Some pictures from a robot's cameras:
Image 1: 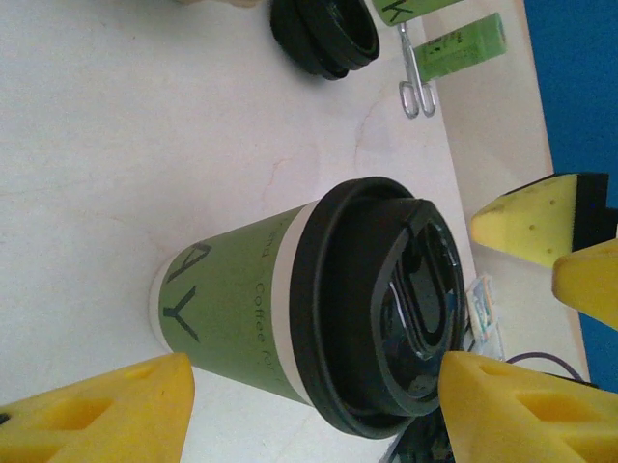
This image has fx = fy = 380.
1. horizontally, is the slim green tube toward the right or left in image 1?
Right.
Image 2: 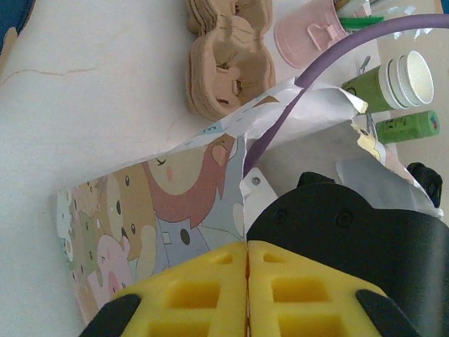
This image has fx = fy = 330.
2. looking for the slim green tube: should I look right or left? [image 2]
Right.
